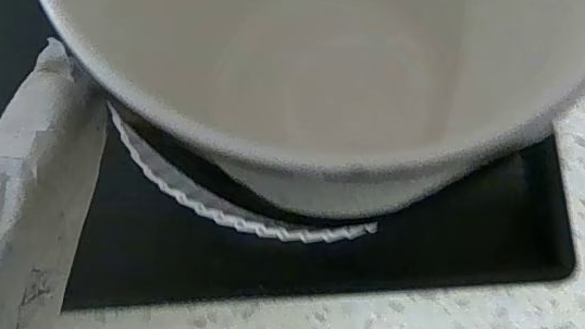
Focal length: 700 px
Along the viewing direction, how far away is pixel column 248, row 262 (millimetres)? It's about 181 mm away.
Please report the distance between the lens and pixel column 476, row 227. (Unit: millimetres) 182 mm, roughly.
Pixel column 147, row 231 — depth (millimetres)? 183 mm.
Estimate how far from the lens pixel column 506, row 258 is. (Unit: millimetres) Pixel column 506, row 258 sits about 180 mm away.
